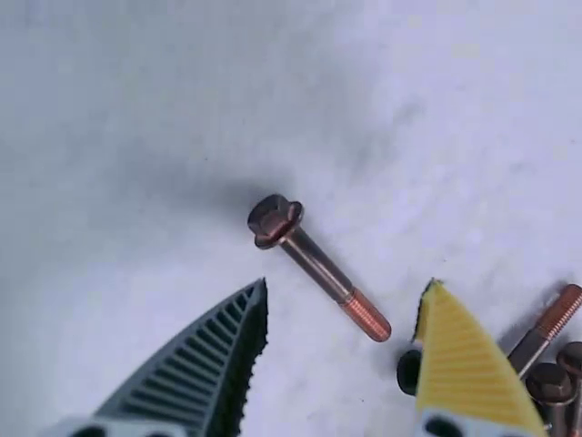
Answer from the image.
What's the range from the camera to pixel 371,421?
Approx. 7.4 inches

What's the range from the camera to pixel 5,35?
Approx. 4.9 inches

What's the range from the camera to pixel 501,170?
Approx. 7.3 inches

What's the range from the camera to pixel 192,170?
Approx. 5.8 inches

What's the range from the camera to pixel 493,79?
Approx. 6.9 inches

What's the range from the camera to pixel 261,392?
Approx. 6.7 inches

